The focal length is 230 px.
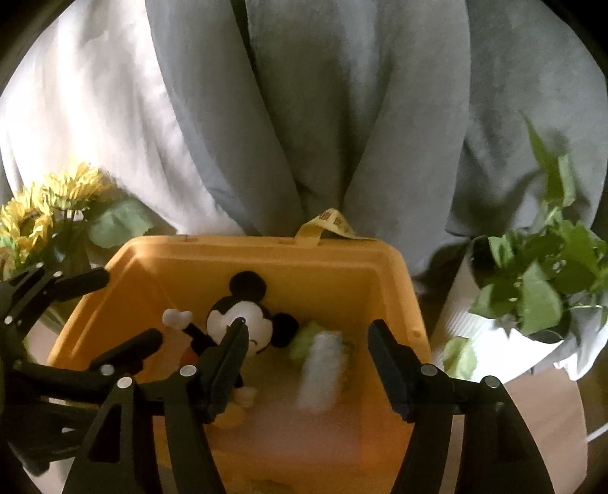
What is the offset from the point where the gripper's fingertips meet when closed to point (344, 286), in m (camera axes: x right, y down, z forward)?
(0.032, -0.013, 0.084)

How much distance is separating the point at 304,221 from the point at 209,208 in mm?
145

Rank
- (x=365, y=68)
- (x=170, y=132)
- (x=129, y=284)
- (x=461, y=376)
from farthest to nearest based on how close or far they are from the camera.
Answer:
(x=170, y=132) → (x=129, y=284) → (x=365, y=68) → (x=461, y=376)

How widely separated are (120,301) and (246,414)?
0.579 ft

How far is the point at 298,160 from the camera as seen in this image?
0.715 ft

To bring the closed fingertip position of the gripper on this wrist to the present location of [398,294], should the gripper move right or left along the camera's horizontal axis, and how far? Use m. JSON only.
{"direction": "right", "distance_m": 0.064}

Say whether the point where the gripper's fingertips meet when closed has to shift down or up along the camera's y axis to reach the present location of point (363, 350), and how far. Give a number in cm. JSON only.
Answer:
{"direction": "down", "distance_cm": 5.2}

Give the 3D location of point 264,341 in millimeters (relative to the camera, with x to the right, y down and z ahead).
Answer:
(-40, 73, 202)

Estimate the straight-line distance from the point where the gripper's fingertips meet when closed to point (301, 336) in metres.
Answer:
0.10

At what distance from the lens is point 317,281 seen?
21.2 centimetres

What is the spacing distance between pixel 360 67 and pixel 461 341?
24.0 centimetres

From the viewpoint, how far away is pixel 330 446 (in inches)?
6.87

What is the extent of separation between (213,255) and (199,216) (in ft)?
0.38

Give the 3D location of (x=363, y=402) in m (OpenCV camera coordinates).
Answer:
(0.054, 0.141, 0.198)

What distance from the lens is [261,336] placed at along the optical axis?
0.651 feet

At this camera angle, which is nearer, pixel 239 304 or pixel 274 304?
pixel 239 304

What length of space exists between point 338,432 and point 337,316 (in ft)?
0.41

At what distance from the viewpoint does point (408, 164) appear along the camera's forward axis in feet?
0.54

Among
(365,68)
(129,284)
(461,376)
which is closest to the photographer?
(461,376)

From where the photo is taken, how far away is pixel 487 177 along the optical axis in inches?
8.02

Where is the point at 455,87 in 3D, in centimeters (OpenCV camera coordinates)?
(10.8, -12.8, 11.1)

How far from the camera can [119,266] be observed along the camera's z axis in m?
0.19

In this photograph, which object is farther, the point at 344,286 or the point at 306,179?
the point at 306,179

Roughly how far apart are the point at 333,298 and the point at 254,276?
0.08 metres

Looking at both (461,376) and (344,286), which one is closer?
(461,376)

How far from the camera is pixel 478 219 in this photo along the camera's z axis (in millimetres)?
253

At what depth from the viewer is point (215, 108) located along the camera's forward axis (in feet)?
0.53
